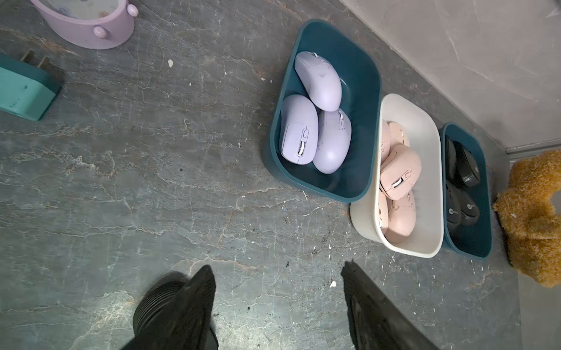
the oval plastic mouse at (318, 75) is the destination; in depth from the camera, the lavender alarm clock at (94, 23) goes farther
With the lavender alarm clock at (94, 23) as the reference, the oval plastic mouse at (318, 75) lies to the right in the picture.
